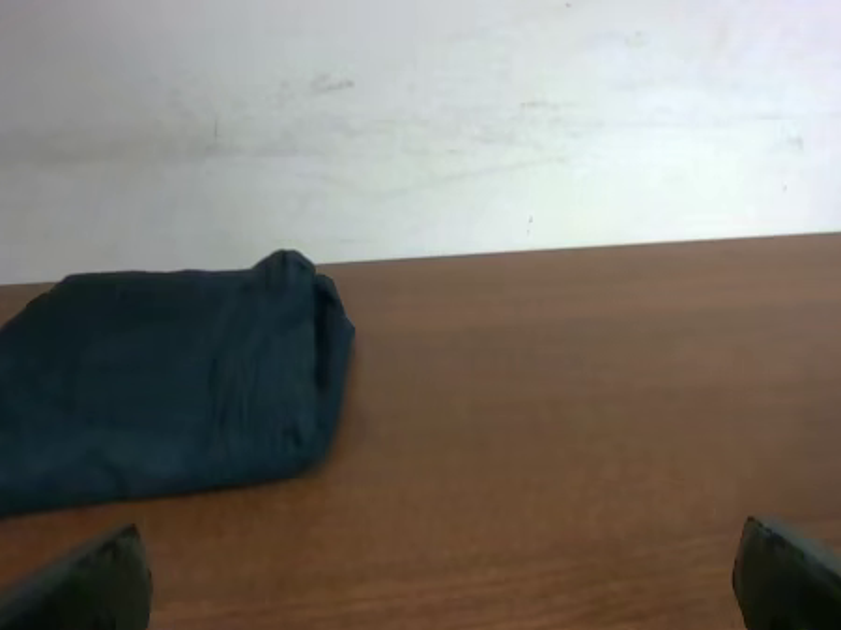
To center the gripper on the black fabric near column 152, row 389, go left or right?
left
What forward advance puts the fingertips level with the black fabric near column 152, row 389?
24.6 centimetres
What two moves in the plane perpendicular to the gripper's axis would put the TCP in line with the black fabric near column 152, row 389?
left 18.0 centimetres, down 11.9 centimetres
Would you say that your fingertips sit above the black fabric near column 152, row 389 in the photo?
no
